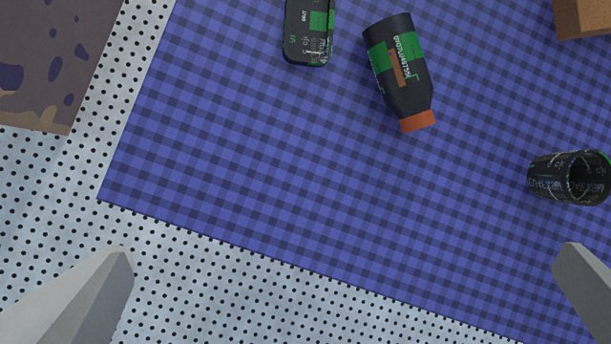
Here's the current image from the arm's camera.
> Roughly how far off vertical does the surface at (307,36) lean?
90°
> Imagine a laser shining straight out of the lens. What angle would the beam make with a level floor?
79°
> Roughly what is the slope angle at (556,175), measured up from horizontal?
88°
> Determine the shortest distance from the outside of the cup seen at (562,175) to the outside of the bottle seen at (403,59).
12 cm
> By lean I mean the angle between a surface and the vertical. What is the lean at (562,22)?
0°
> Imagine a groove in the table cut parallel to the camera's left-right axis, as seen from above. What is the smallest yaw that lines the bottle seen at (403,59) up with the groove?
70°
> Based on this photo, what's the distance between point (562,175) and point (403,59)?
18 cm
